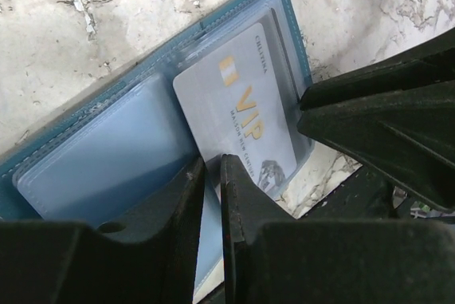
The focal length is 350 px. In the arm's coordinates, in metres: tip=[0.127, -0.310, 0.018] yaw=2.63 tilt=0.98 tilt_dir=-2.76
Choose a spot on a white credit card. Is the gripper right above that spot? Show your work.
White credit card: at (227, 92)
Where the gripper would land: (195, 155)
Error right in the picture: about 0.010 m
Error up in the picture: about 0.030 m
Picture right, in the arm's axes = (cos(yaw), sin(yaw)) = (cos(2.63), sin(2.63)) = (-0.872, 0.490)
Picture up, in the arm's axes = (-sin(yaw), cos(yaw)) = (-0.490, -0.872)
Move = error right * picture right + error up * picture up = 0.010 * (-0.872, 0.490) + 0.030 * (-0.490, -0.872) = (-0.023, -0.021) m
Goal = tip + move = (0.127, -0.310) + (-0.023, -0.021) = (0.104, -0.331) m
Distance to move = sqrt((-0.023)^2 + (-0.021)^2) = 0.031 m
Lined up (within 0.02 m)? 0.031 >= 0.02, so no
